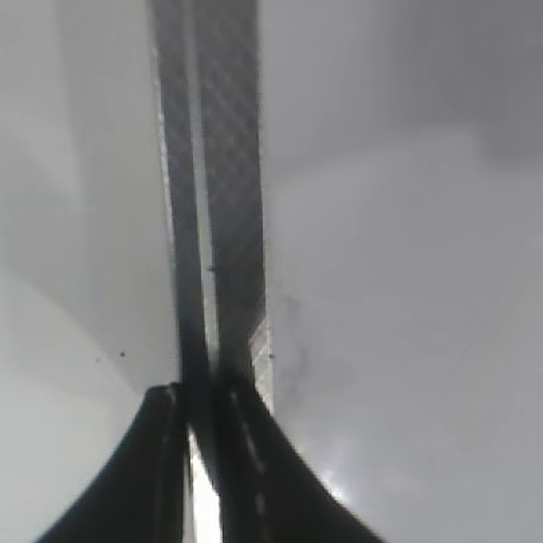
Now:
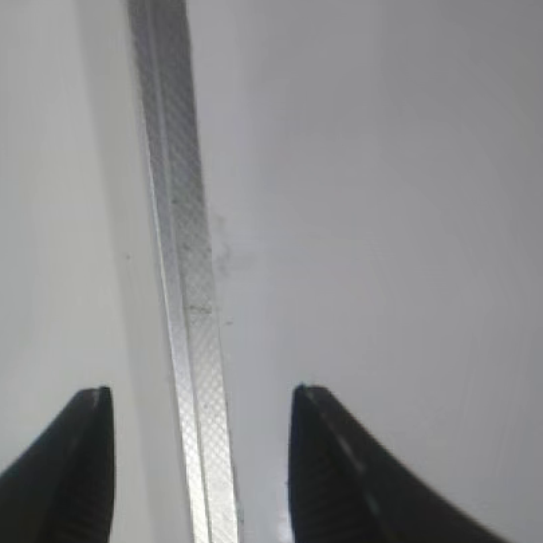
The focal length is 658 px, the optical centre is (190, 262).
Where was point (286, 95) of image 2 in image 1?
[426, 49]
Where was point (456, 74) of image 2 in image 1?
out of view
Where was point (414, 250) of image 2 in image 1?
out of view
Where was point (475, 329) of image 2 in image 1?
out of view
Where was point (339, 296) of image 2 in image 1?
[484, 413]
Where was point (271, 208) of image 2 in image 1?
[378, 258]
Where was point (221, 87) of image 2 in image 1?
[304, 29]
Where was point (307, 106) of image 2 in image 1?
[465, 71]
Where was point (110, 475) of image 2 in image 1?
on the gripper
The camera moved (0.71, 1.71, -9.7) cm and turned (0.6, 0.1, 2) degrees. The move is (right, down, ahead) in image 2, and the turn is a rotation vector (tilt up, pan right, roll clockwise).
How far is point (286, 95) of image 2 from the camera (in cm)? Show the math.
Match in image 1: (426, 49)
Lens distortion: small
With the camera's turn undone = (426, 49) rotated by (-0.6, -0.1, -2) degrees = (416, 49)
Shift in x = 416 - 286 = 130 px
Pixels from centre = 416 - 190 = 226 px
Depth = (focal length · move right - pixels from centre · move ahead) / shift = (658 · 0.71 - 226 · (-9.7)) / 130 = (467.18 - (-2192.2)) / 130 = 2659.38 / 130 = 20.5 cm
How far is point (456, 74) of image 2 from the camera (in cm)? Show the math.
Match in image 1: out of view, so can't triangulate
Estimated depth ≈ 20.4 cm
